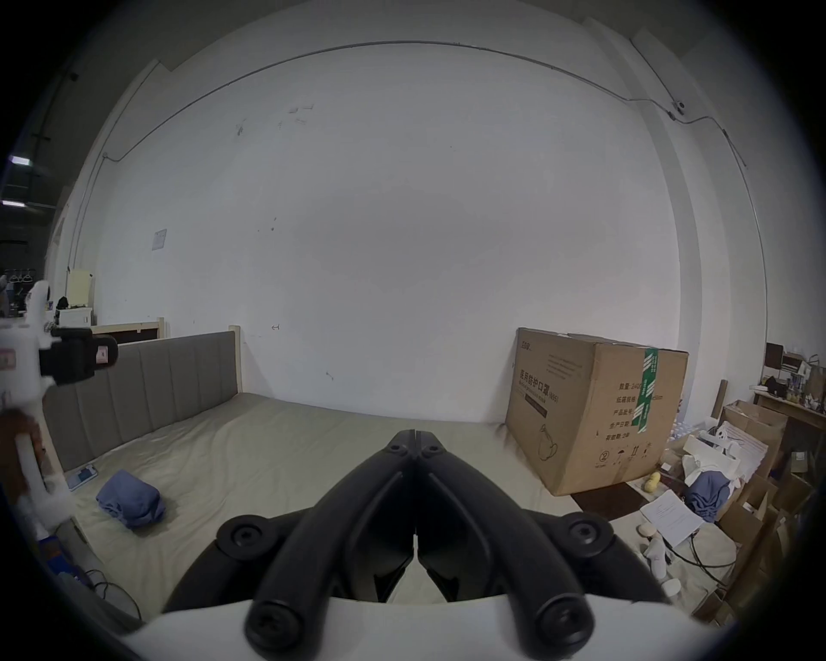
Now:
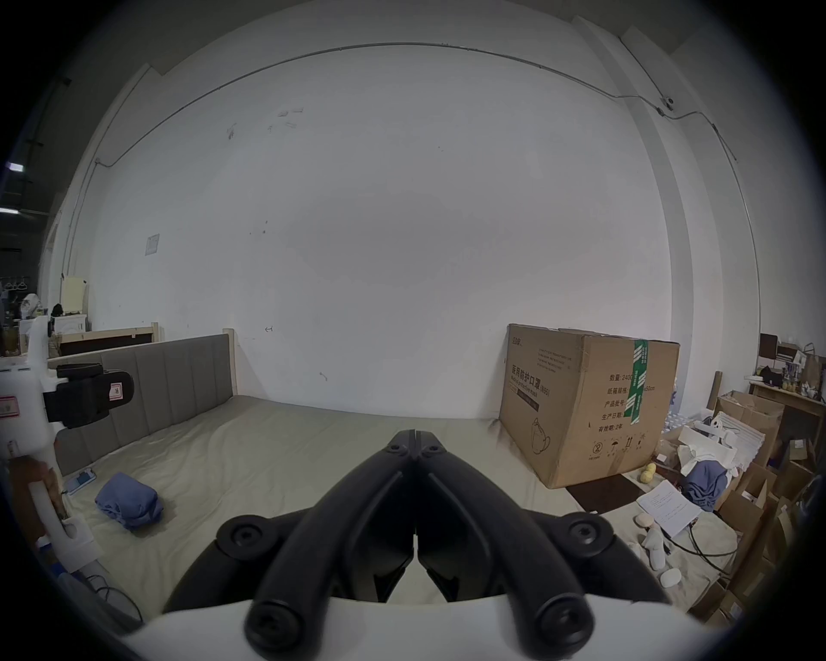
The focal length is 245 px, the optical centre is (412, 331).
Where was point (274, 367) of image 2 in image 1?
[280, 365]
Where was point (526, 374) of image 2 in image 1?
[535, 379]
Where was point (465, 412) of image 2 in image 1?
[471, 416]
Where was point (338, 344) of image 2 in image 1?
[346, 344]
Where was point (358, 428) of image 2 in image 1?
[363, 430]
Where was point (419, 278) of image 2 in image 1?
[429, 279]
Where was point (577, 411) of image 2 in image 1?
[585, 419]
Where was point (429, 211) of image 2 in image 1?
[440, 212]
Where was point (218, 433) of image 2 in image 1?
[223, 431]
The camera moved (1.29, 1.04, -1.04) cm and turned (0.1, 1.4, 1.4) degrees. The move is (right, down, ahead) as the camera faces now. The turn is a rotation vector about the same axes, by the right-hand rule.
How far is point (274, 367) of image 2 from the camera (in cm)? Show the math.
In image 1: (280, 365)
Lens distortion: too large to triangulate
Depth by eye: about 120.8 cm
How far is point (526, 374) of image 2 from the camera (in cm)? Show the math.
In image 1: (535, 379)
Lens distortion: too large to triangulate
Depth by eye: about 93.2 cm
